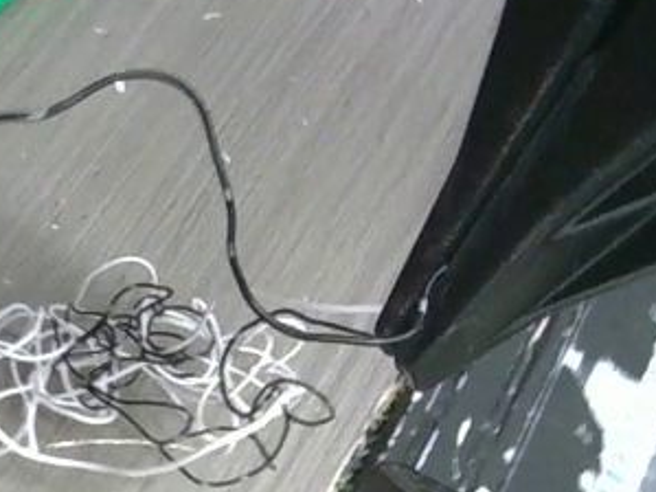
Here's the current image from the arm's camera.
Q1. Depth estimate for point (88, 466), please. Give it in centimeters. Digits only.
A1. 38.8

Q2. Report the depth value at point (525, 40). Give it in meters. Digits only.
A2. 0.166

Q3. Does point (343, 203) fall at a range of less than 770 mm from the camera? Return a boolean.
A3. true

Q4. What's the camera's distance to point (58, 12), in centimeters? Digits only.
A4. 45.3

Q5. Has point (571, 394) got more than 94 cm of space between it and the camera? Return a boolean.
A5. false

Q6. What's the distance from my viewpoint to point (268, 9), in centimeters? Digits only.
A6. 51.2

